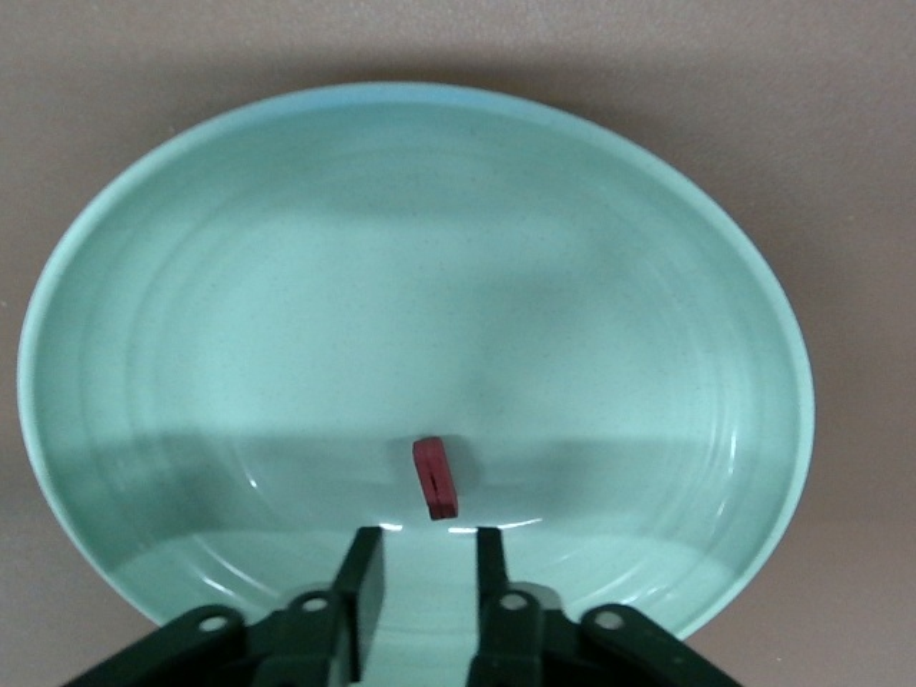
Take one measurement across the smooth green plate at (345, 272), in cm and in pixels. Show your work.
True span ≈ 18.3 cm
Edge pixels: (19, 385), (810, 385)
Apparent span = 810 − 19 = 791 px
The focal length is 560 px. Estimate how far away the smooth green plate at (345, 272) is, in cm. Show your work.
Distance = focal length × true span ÷ apparent span = 560 × 18.3 ÷ 791 = 13.0 cm
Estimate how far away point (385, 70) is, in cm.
12.0
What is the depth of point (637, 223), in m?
0.122
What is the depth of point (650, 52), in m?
0.118
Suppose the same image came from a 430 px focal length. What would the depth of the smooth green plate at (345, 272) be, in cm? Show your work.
Distance = focal length × true span ÷ apparent span = 430 × 18.3 ÷ 791 = 9.9 cm
